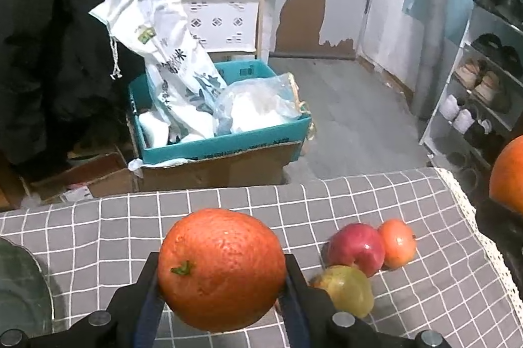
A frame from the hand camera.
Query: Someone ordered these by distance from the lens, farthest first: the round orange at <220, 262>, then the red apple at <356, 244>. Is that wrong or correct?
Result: wrong
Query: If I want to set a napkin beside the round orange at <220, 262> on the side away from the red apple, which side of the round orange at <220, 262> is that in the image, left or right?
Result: left
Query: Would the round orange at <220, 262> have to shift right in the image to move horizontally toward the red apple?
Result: yes
